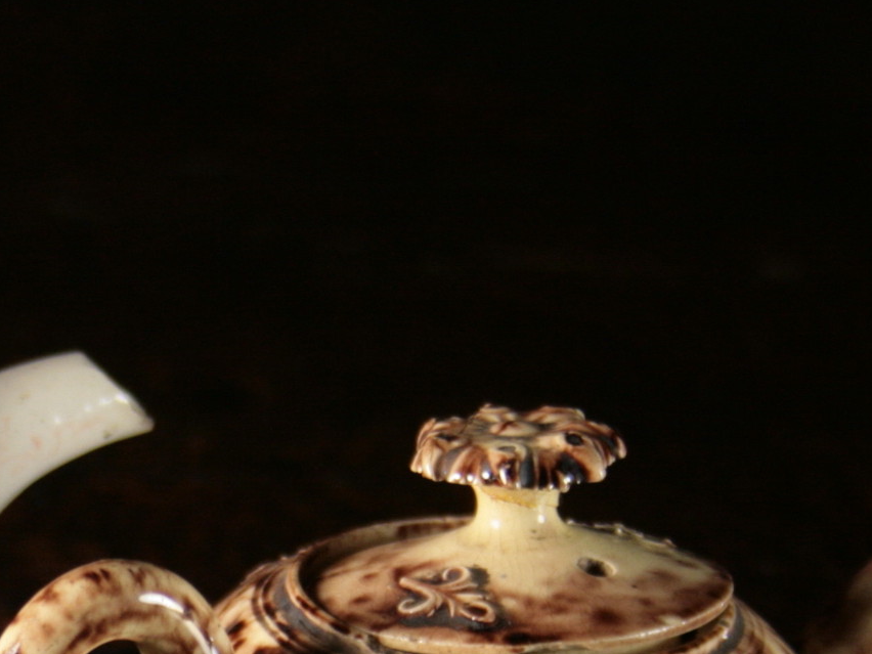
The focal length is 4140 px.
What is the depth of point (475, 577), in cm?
62.1
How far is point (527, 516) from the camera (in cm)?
62.7
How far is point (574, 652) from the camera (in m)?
0.608
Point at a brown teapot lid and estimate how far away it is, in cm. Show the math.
Pixel: (522, 557)
Opposite edges: (304, 571), (730, 576)
Size in pixels = √((730 - 304)² + (576 - 571)²) = 426 px
Actual size ≈ 6.4 cm
Depth = focal length × actual size / size in pixels = 4140 × 6.4 / 426 = 62.2 cm
